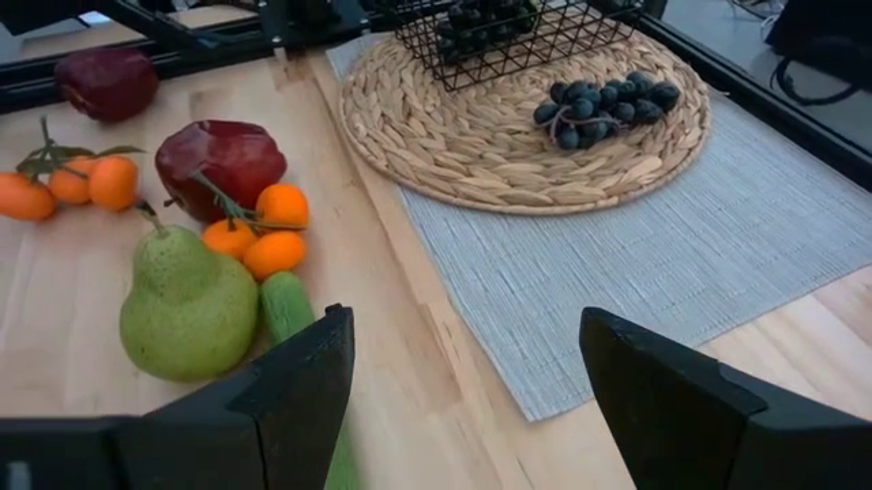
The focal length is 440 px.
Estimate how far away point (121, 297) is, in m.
0.321
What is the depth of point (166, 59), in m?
0.495
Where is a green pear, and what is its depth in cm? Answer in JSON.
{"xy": [184, 302], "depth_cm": 23.8}
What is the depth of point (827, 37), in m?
1.869
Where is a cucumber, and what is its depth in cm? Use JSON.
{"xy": [285, 305], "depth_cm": 27.2}
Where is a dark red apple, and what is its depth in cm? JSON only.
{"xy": [224, 155], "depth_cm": 31.7}
